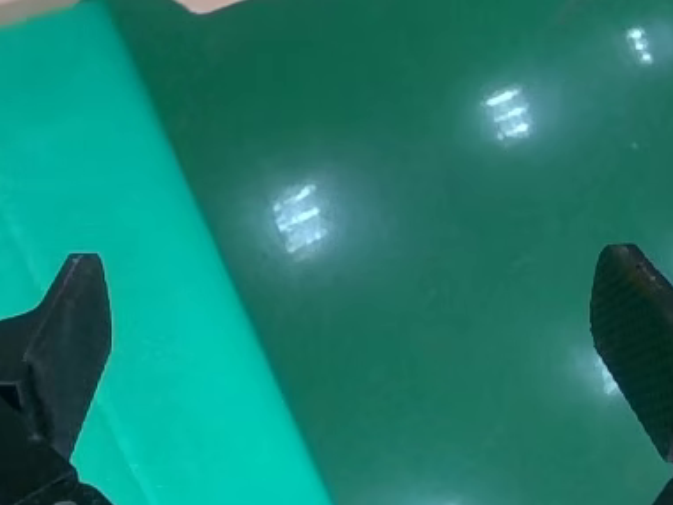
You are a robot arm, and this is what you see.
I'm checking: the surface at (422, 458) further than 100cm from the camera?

no

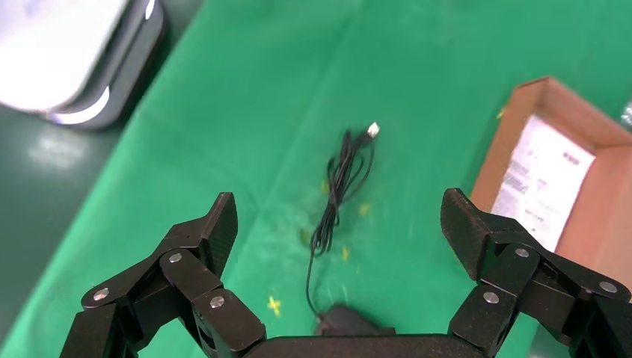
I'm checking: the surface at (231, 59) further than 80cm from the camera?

no

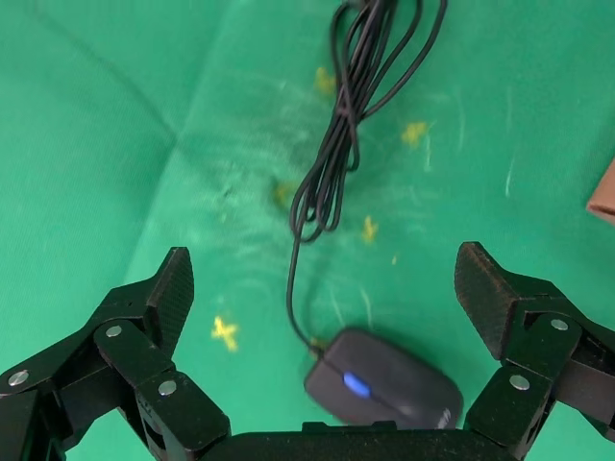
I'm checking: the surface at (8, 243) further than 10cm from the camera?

yes

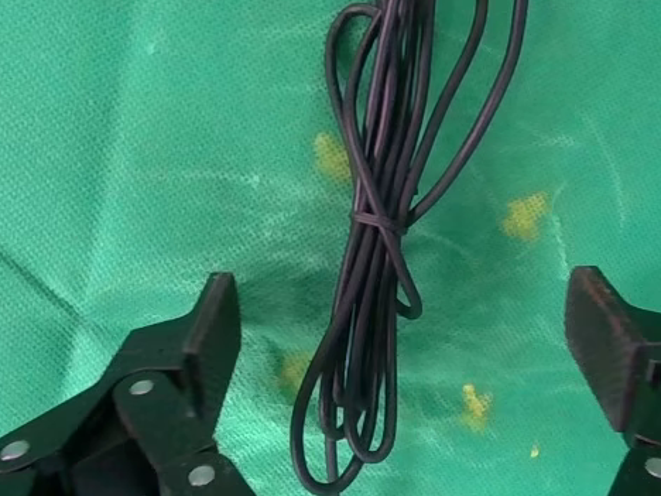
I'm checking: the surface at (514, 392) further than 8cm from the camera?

yes

